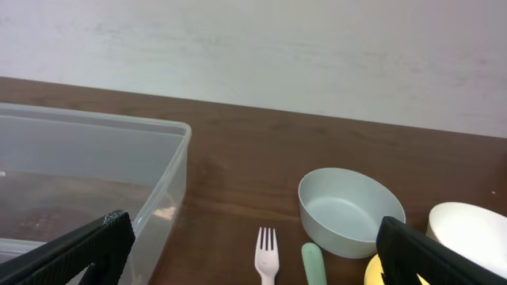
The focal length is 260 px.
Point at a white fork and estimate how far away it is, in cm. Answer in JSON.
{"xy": [266, 262], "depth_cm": 27.0}
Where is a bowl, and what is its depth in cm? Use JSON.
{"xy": [345, 201], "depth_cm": 35.8}
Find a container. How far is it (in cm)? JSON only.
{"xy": [92, 163], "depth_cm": 35.3}
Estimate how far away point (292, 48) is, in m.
0.540
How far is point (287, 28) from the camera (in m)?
0.521
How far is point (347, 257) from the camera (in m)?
0.284
